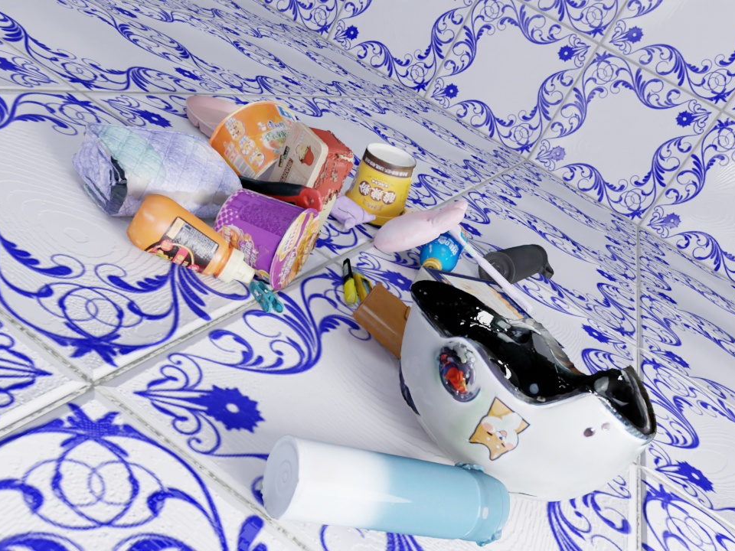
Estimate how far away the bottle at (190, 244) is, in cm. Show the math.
Edge pixels: (135, 214), (255, 274)
Real span parallel to the image plane ≈ 15.4 cm
Apparent span = √((255 − 135)² + (274 − 214)²) = 134 px
Focal length ≈ 700 px
Depth = focal length × real span / apparent span = 700 × 15.4 / 134 = 80.4 cm
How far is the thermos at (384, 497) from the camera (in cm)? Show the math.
Edge pixels: (264, 475), (509, 514)
Real span parallel to the image plane ≈ 20.8 cm
Apparent span = √((509 − 264)² + (514 − 475)²) = 248 px
Depth = focal length × real span / apparent span = 700 × 20.8 / 248 = 58.7 cm
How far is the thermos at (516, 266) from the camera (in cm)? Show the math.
Edge pixels: (478, 269), (548, 260)
Real span parallel to the image plane ≈ 13.4 cm
Apparent span = √((548 − 478)² + (269 − 260)²) = 71 px
Depth = focal length × real span / apparent span = 700 × 13.4 / 71 = 132.1 cm
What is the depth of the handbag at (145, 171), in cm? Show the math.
Edge pixels: (74, 166), (238, 177)
Real span parallel to the image plane ≈ 21.1 cm
Apparent span = √((238 − 74)² + (177 − 166)²) = 164 px
Depth = focal length × real span / apparent span = 700 × 21.1 / 164 = 90.1 cm
